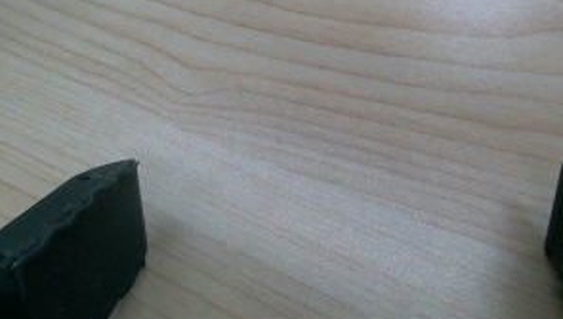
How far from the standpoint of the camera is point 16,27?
0.132m

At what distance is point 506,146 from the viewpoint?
0.104 m

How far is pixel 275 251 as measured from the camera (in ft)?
0.318

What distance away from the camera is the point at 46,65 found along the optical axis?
0.125 m

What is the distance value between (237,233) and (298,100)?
0.040m

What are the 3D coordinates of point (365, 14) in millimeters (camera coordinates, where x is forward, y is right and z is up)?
(127, 26, 45)

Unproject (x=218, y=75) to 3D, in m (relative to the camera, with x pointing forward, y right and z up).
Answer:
(0.120, -0.018, 0.024)

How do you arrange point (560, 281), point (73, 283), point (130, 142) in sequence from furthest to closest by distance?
point (130, 142) > point (560, 281) > point (73, 283)

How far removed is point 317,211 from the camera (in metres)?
0.100

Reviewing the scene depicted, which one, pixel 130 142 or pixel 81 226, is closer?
pixel 81 226

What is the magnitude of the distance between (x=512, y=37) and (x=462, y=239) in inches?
2.64

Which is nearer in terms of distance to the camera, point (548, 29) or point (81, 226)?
point (81, 226)

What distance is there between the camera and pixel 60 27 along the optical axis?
131 mm

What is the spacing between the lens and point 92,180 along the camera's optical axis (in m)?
0.075

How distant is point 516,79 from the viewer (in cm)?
11.3

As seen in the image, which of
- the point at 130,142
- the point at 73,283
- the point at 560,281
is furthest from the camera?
the point at 130,142

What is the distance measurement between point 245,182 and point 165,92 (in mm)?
36

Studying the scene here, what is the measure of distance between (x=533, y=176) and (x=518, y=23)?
0.052 metres

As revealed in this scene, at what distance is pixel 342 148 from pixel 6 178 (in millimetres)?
85

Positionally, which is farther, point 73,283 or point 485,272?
point 485,272

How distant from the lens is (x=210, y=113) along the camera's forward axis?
11.4cm

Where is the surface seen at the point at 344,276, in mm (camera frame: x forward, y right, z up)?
(93, 14, -26)

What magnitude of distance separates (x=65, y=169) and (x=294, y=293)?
2.59 inches
